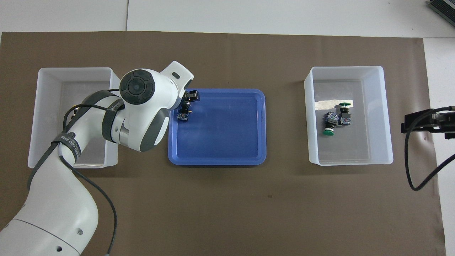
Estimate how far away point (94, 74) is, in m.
0.877
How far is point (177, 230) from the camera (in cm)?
82.6
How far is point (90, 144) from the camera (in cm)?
85.7
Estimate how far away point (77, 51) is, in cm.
92.3
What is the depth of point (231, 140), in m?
0.877
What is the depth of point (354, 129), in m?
0.888
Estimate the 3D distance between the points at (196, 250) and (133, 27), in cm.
84.6
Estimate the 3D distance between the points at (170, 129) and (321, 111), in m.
0.548
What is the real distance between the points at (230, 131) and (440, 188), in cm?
76.3
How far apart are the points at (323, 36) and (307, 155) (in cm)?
46.2
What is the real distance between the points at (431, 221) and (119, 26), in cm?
133.5
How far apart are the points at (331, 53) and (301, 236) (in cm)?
67.5
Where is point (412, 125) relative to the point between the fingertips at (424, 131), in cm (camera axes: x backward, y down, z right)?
6.3, -1.3, -7.3
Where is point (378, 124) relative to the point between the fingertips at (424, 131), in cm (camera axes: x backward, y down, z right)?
-34.4, -2.0, 11.5
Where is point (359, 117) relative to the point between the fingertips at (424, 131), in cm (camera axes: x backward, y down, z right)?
-37.6, -4.5, 6.6
